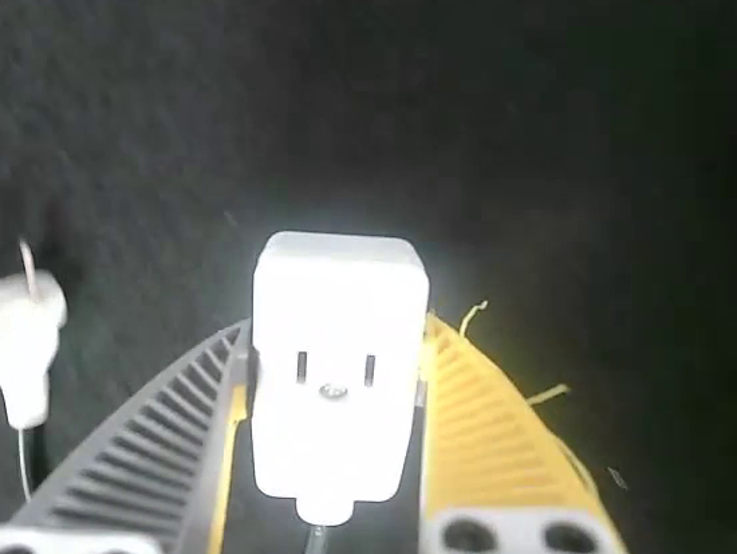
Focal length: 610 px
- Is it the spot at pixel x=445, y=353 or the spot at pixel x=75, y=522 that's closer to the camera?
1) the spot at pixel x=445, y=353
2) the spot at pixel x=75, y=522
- 2
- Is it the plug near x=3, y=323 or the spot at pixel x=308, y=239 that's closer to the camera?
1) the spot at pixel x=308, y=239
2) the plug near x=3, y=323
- 1
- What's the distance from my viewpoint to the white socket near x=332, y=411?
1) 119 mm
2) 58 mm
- 1
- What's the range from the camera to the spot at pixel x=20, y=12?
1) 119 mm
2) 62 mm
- 1
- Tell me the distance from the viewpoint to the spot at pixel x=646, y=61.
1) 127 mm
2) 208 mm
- 1
